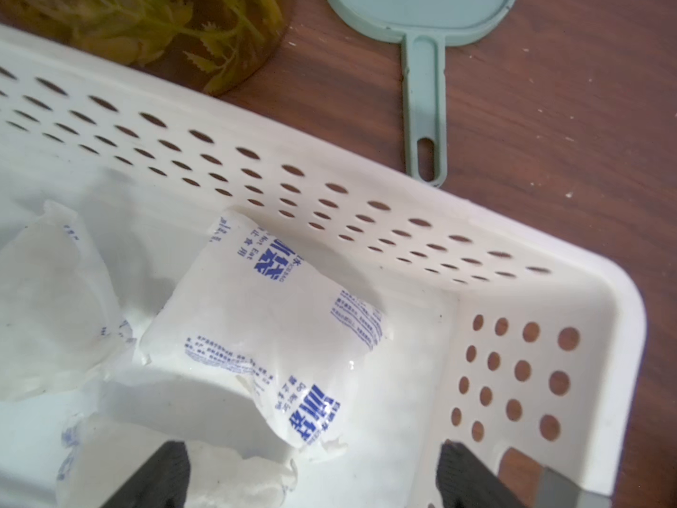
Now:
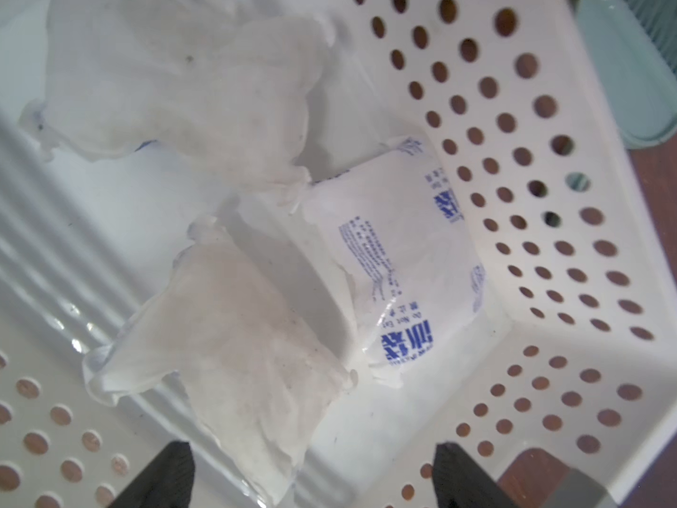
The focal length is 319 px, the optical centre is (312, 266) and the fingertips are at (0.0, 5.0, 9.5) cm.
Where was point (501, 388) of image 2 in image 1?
[465, 381]
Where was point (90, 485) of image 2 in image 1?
out of view
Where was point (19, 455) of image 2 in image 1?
out of view
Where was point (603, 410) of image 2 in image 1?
[552, 374]
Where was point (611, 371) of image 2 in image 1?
[545, 318]
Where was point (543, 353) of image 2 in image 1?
[487, 320]
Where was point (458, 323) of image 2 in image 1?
[351, 366]
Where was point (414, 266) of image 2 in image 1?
[271, 344]
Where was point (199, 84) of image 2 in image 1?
out of view
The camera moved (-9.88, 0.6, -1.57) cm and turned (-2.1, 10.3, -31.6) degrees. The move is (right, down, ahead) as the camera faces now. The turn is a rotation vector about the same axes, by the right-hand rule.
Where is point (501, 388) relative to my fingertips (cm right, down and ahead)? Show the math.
Same point in image 1: (465, 381)
Lens distortion: small
Without the rotation = (465, 381) rotated by (2.1, -10.3, 31.6) degrees = (328, 408)
Shift in x = 328 - 501 = -173 px
Pixels from centre = 328 - 312 = 16 px
Depth = (focal length * move right - pixels from centre * move ahead) / shift = (319 * (-9.88) - 16 * (-1.57)) / (-173) = (-3151.72 - (-25.12)) / (-173) = -3126.6 / (-173) = 18.1 cm
Right of the camera ~ 10.7 cm
Down from the camera ~ 6.4 cm
From the fingertips = (right, down, depth) - fingertips = (10.7, 6.4, 18.1) - (0.0, 5.0, 9.5) = (10.7, 1.4, 8.6) cm
If I closed now, would that point be between the fingertips? no
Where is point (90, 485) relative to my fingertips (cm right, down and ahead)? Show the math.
Same point in image 1: out of view, so can't triangulate
Estimated depth ~ 13.0 cm
Right of the camera ~ -9.1 cm
Down from the camera ~ 8.3 cm
From the fingertips = (right, down, depth) - fingertips = (-9.1, 8.3, 13.0) - (0.0, 5.0, 9.5) = (-9.1, 3.3, 3.5) cm
If I closed now, would that point be between the fingertips? no
